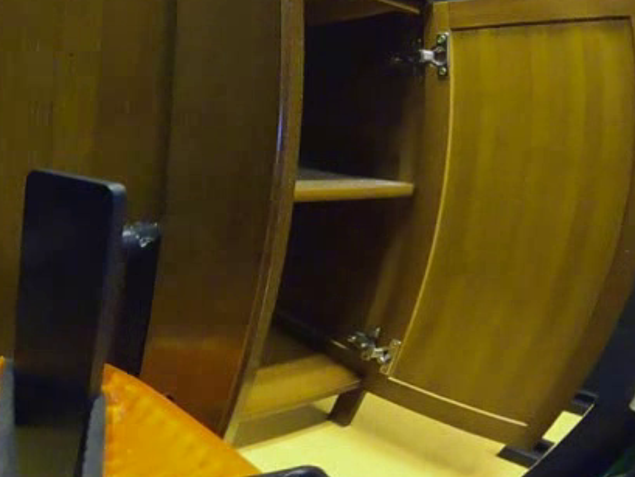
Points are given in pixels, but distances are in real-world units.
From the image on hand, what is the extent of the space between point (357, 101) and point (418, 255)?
0.686ft

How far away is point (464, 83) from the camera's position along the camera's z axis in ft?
1.546

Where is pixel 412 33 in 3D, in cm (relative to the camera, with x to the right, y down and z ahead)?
(12.2, -22.9, 50.2)

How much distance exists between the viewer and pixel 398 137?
1.765ft

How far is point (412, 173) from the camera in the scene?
20.88 inches

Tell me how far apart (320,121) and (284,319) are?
0.962 ft

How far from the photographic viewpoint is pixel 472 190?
0.483 metres

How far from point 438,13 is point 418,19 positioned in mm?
27

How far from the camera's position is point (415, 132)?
1.713 ft

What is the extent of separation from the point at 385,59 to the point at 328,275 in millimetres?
293

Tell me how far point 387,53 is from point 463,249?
0.248 m

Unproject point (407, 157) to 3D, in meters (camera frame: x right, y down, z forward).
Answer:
(0.101, -0.088, 0.533)

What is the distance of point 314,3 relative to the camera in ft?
1.539

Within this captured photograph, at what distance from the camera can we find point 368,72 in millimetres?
556

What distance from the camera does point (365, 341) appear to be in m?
0.586

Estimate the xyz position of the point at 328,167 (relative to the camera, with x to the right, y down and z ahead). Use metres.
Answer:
(0.014, -0.096, 0.617)

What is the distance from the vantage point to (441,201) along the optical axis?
507mm

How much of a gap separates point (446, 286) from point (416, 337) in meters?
0.071
